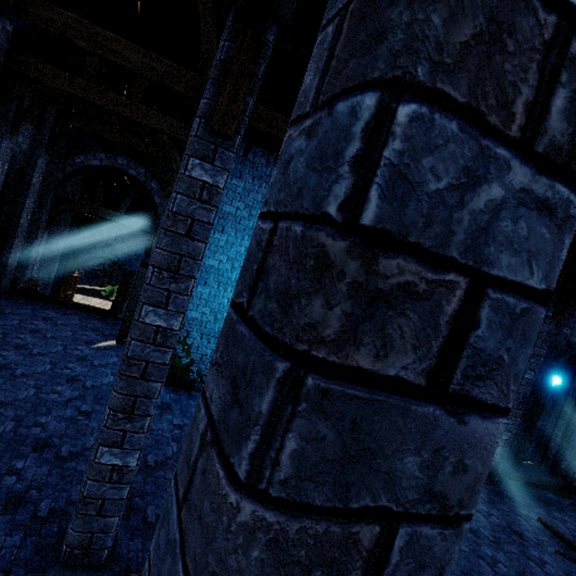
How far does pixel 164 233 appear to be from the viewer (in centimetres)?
429

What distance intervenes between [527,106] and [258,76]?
4.24m

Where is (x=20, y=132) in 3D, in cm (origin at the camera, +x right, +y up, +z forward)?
(-817, 477, 1257)

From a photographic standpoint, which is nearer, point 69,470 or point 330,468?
point 330,468

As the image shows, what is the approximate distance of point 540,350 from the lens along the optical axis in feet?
38.2

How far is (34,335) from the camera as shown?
12.1 metres

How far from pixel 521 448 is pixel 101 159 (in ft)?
62.7

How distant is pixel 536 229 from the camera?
639 mm

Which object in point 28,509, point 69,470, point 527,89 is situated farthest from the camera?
point 69,470

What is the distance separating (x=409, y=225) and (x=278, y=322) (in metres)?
0.24

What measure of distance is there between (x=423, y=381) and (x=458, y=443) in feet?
0.47

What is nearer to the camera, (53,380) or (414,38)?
(414,38)

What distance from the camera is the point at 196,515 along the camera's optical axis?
2.29 ft

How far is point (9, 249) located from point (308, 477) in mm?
16975

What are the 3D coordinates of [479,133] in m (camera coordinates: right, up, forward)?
(0.28, 0.22, 0.57)

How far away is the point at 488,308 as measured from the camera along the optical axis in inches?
25.0

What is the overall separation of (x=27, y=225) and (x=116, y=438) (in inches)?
546

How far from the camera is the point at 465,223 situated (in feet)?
1.94

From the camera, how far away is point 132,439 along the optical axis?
454cm

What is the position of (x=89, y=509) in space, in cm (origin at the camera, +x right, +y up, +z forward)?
(-217, -245, 453)

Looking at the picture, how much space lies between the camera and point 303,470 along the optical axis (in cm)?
58

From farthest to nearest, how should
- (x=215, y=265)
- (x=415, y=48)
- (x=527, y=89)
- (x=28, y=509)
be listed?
(x=215, y=265) → (x=28, y=509) → (x=527, y=89) → (x=415, y=48)
